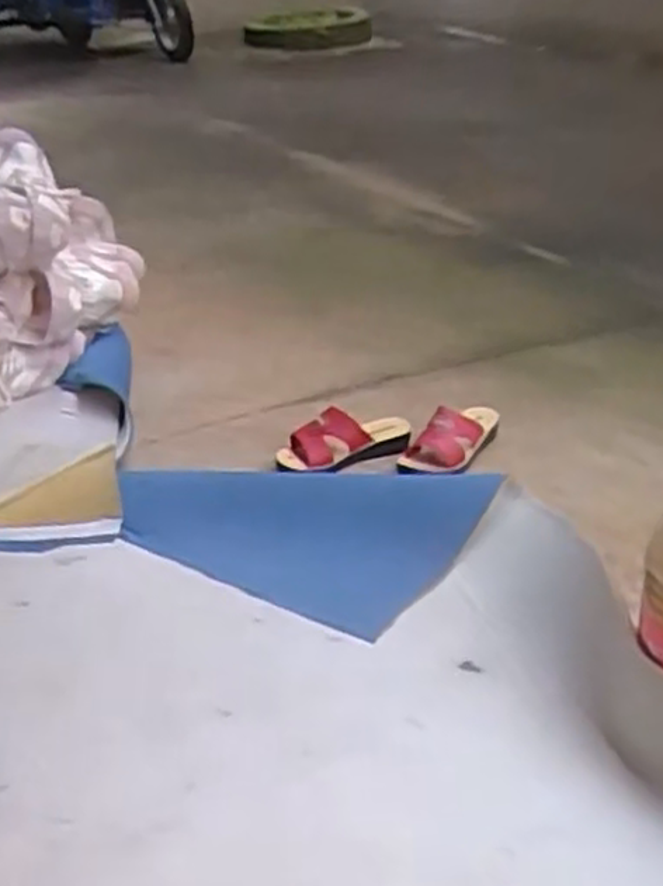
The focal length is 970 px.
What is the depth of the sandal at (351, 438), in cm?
150.1
